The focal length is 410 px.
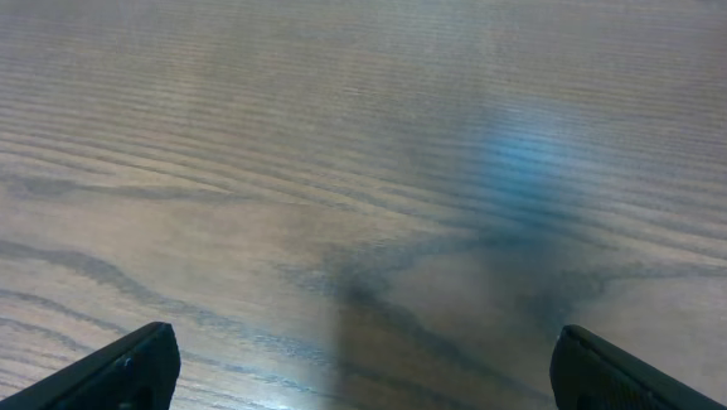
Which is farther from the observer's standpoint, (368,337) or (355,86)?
(355,86)

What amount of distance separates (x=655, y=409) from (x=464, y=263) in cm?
13.8

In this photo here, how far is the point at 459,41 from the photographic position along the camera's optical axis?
0.850 ft

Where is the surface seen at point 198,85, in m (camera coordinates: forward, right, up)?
(0.259, -0.106, 0.077)

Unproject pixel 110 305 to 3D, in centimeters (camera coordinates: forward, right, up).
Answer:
(20.3, -12.7, -5.1)

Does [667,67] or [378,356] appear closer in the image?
[378,356]

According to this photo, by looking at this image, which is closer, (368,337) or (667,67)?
(368,337)

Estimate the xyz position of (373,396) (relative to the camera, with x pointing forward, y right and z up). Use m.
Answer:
(0.179, 0.004, -0.084)

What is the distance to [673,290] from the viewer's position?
0.619 ft

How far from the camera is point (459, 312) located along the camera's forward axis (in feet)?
0.629

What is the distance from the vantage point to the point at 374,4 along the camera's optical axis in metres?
0.278

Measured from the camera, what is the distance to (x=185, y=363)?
190 mm

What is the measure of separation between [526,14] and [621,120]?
9.4cm

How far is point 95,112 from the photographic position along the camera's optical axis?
0.255 m

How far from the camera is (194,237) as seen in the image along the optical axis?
0.216 meters

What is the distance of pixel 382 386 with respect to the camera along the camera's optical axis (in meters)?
0.181

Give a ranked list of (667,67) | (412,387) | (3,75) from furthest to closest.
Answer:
(3,75) → (667,67) → (412,387)

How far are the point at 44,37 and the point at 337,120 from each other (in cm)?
22.9

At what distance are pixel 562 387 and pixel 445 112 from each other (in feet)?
0.570

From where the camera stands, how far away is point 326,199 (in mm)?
220

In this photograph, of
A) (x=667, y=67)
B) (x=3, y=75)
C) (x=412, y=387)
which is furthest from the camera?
(x=3, y=75)

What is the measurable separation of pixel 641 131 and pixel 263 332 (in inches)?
8.89
